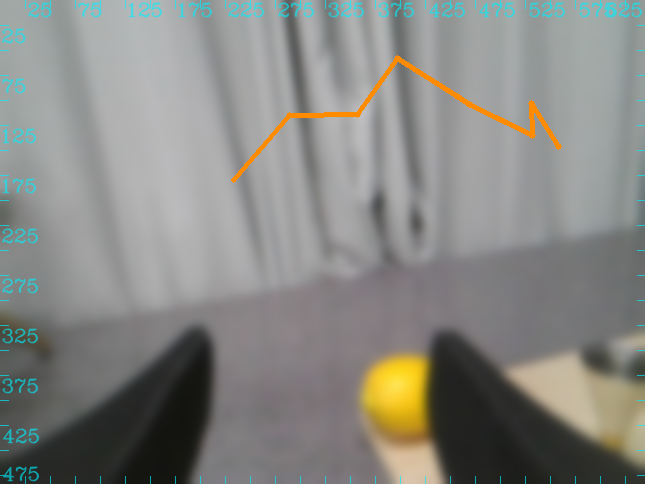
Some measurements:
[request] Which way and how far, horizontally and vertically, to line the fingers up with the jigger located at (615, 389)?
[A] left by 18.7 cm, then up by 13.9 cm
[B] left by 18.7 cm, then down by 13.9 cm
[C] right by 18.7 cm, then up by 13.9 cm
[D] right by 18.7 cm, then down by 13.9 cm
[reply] D
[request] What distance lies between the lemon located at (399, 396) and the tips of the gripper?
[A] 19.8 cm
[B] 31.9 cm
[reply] B
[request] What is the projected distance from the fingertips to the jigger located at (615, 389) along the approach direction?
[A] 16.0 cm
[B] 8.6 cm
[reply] A
